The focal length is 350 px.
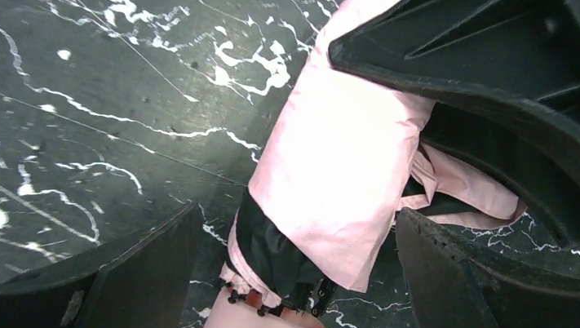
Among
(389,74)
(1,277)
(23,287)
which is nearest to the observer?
(23,287)

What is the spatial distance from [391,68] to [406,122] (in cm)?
2.3

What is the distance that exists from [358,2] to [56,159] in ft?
0.52

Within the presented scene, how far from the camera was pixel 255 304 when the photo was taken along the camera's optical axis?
0.487ft

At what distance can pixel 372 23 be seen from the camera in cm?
14.4

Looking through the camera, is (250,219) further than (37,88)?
No

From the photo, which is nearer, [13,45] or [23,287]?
[23,287]

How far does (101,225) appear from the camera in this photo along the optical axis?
174mm

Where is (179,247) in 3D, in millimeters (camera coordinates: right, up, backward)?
(-39, -30, -125)

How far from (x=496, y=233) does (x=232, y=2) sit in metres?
0.21

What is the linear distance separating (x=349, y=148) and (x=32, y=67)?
153 millimetres

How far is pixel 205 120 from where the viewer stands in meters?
0.18

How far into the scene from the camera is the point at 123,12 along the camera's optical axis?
177mm

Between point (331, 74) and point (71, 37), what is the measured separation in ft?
0.42

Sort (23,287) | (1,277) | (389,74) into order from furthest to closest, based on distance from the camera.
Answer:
(1,277) → (389,74) → (23,287)

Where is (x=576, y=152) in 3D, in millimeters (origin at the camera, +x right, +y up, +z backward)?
(78, 3, -93)

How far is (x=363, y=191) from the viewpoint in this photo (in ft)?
0.46

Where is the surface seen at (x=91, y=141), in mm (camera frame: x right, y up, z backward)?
(-96, 11, -174)

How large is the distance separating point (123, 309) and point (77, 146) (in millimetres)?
114

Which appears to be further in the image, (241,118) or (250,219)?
(241,118)

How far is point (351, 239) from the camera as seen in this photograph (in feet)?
0.47

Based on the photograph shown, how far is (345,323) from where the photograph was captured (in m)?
0.20

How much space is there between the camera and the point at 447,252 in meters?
0.10
